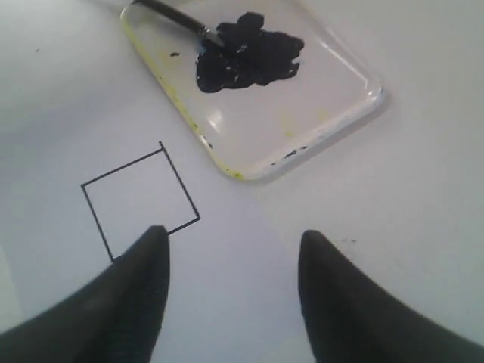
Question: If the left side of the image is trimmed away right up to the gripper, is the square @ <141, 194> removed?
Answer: yes

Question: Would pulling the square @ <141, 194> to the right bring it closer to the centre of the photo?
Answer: yes

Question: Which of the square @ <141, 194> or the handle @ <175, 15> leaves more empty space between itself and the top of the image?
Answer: the square

